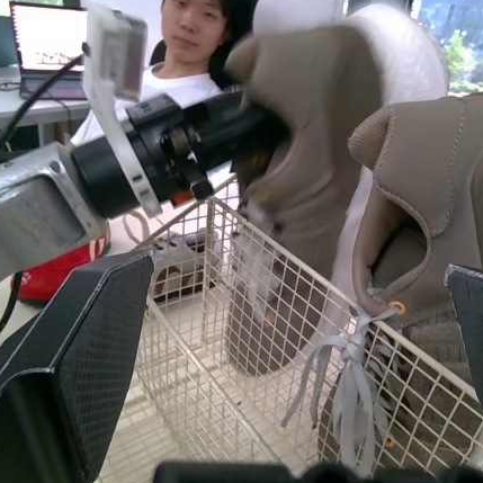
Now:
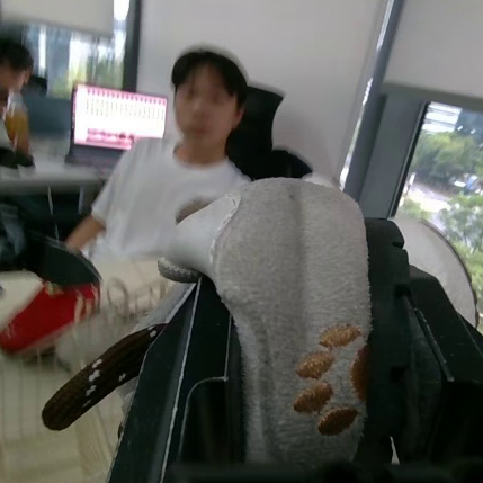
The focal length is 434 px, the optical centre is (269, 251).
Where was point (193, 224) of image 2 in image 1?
moved
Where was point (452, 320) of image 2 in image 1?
on the gripper
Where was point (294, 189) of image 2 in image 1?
moved
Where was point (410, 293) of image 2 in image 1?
on the gripper
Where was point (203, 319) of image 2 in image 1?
on the gripper
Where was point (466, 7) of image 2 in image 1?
out of view
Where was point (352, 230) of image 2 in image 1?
moved
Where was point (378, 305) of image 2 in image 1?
on the gripper
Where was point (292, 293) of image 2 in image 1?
moved
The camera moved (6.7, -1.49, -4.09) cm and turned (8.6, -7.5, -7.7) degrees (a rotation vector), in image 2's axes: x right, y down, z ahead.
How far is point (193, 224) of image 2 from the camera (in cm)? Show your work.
Match in image 1: it moved, so can't triangulate
Depth by eye ≈ 8.5 cm
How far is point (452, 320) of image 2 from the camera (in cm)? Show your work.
Match in image 1: it moves with the camera, so can't triangulate
Depth by eye ≈ 6.8 cm
